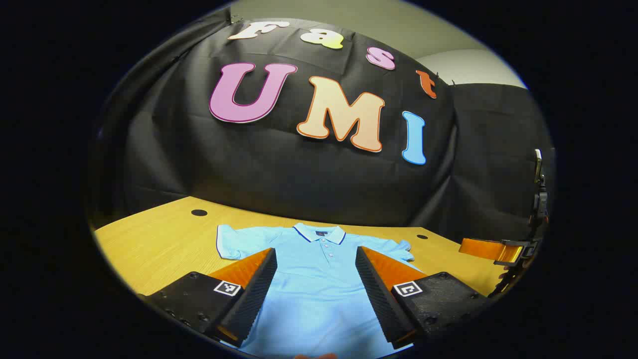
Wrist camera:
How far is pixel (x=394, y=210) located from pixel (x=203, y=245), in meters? Around 0.695 m.
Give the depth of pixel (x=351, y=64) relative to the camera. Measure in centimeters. That's 51.5 cm.
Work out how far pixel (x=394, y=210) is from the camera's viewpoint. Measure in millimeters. The depth is 637 mm.
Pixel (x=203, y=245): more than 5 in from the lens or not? yes
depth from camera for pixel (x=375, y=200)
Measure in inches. Close to 24.2 in.
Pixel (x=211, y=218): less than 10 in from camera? no
